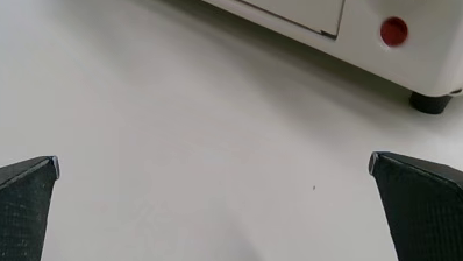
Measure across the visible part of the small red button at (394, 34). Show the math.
True span ≈ 1.3 cm
Endpoints: (394, 18), (394, 47)
Span in pixels = 47 - 18 = 29 px
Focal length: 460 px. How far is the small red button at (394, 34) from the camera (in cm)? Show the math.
Depth = focal length * true span / span in pixels = 460 * 1.3 / 29 = 20.6 cm
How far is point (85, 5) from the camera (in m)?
0.365
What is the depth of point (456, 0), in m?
0.187
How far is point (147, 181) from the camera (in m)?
0.188
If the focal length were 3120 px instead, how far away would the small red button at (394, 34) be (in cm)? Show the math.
Depth = focal length * true span / span in pixels = 3120 * 1.3 / 29 = 139.9 cm
